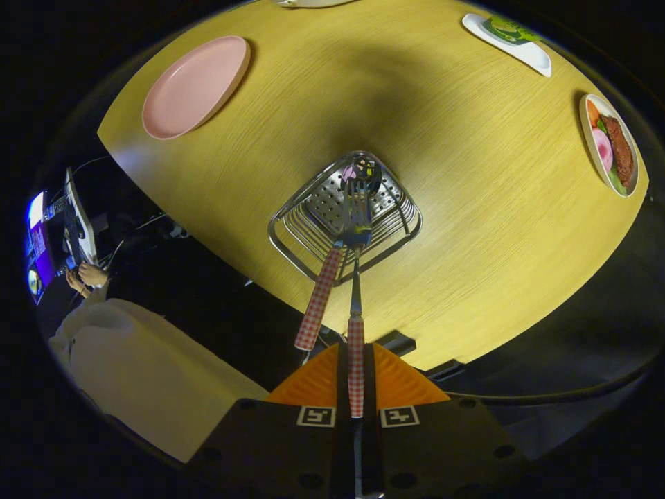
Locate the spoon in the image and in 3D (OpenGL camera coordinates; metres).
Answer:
(321,294), at (-0.009, -0.037, -0.159)

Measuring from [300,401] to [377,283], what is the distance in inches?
8.57

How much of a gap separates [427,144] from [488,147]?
0.223 ft

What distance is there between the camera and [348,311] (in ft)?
1.036

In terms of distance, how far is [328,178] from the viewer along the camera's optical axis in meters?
0.219

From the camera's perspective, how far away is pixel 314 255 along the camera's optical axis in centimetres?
28.1

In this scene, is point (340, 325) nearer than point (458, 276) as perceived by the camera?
No

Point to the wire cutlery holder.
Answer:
[298,239]

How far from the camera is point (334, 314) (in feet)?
1.067

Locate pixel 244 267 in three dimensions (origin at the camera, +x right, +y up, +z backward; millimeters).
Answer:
(-129, -28, -316)

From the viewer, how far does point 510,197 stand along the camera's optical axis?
19.1cm

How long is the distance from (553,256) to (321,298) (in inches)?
12.48

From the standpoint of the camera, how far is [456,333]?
0.298 m

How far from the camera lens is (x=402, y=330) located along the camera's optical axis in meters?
0.315

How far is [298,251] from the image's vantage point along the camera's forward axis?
0.932 feet

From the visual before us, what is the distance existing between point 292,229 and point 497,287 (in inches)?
11.18

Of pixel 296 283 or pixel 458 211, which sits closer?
pixel 458 211

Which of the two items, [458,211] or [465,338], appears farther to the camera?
[465,338]

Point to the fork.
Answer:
(355, 291)

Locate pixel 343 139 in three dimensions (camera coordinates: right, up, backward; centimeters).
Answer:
(0.8, 12.8, -20.5)
